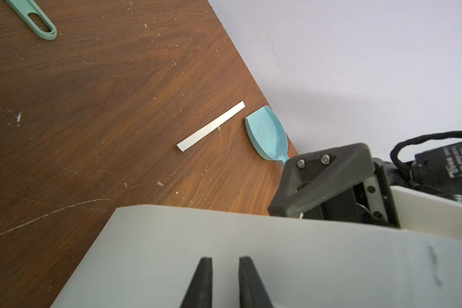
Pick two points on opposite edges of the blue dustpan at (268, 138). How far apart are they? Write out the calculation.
Actual size ≈ 13.6 cm
Endpoints: (255, 111), (279, 160)
Size in the image = √((279 − 255)² + (160 − 111)²) = 55 px
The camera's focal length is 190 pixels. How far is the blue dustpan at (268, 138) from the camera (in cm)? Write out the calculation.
Distance = focal length × actual size ÷ size in the image = 190 × 13.6 ÷ 55 = 47.0 cm
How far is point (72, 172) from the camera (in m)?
0.21
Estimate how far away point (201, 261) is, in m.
0.09
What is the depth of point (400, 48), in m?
0.40
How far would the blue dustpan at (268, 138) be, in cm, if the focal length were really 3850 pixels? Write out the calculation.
Distance = focal length × actual size ÷ size in the image = 3850 × 13.6 ÷ 55 = 952.0 cm
